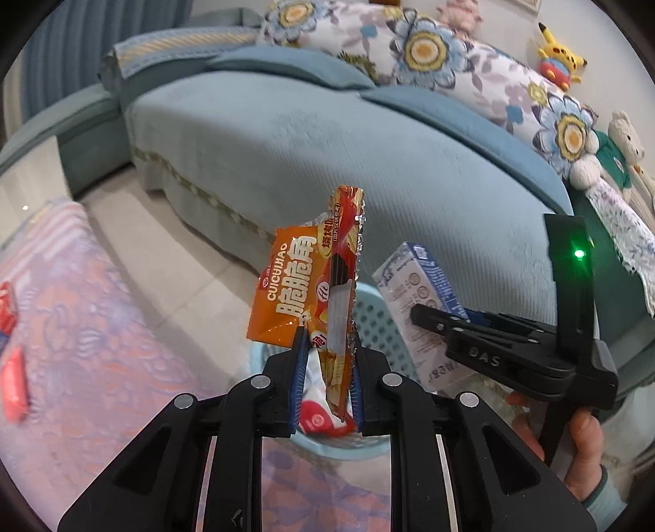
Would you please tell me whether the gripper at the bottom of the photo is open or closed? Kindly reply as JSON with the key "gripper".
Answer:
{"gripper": "closed"}
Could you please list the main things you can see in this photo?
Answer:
I can see a sofa with cushions, some stuffed toys, snack packets, a boxed item, a basket, a patterned pink cloth, a black gripper and a hand holding another device.
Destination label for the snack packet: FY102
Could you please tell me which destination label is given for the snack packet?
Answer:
The destination label given for the snack packet is FY102.
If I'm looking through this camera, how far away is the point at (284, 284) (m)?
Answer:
0.124 m.
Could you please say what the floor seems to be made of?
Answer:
The floor seems to be made of pale, smooth tiles.
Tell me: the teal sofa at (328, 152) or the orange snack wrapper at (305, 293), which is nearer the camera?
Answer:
The orange snack wrapper.
